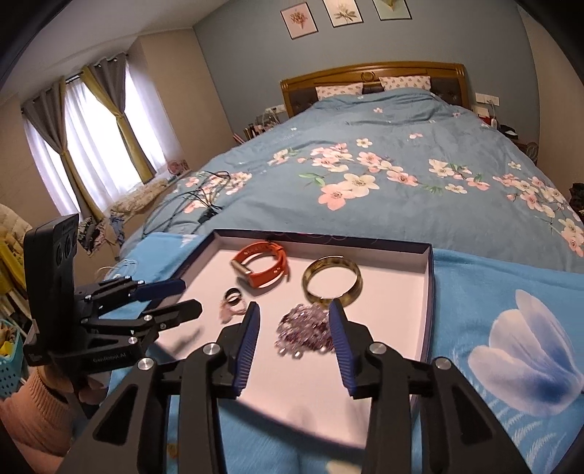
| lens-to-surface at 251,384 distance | 169 millimetres |
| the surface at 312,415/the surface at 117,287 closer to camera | The surface at 312,415 |
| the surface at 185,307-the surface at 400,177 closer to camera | The surface at 185,307 |
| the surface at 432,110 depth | 1061 millimetres |
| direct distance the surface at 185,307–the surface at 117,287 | 88 millimetres |
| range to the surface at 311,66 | 1626 millimetres |
